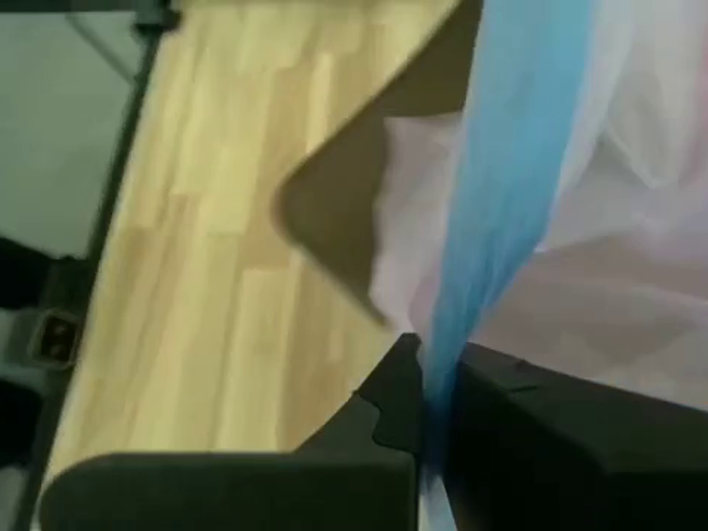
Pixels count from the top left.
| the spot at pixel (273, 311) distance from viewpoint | 42.8 centimeters. |
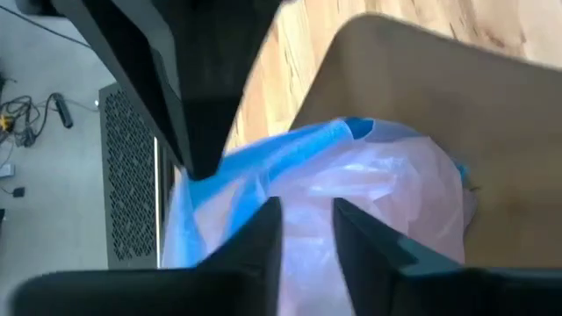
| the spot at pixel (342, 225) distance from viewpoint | 9.2 centimeters. |
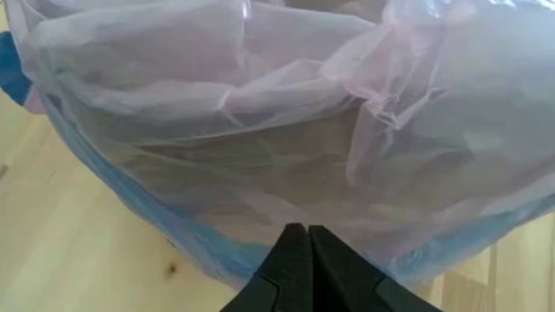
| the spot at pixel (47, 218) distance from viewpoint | 27.7 centimeters. |
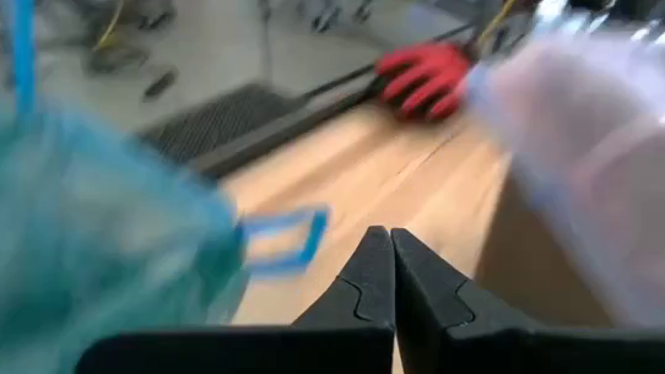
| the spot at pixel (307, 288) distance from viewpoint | 34.7 centimeters. |
